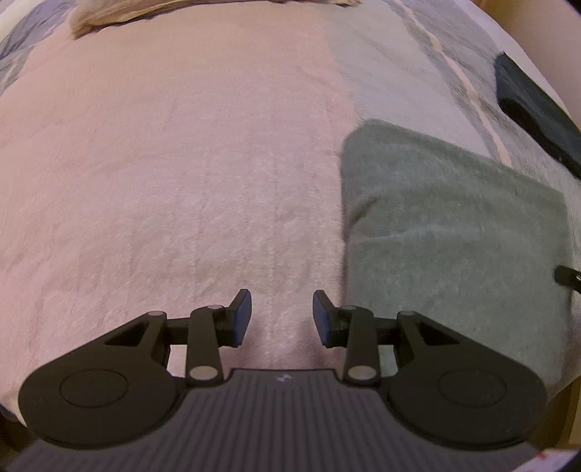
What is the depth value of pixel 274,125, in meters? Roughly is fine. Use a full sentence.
The camera sees pixel 274,125 at a depth of 0.30 m.
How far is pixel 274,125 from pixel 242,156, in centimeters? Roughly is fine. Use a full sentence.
The distance from pixel 274,125 to pixel 242,156 is 6 cm.
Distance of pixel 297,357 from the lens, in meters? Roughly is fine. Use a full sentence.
Along the camera's viewing axis, pixel 297,357 is 0.21 m out.
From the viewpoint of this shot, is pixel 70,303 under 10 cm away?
no
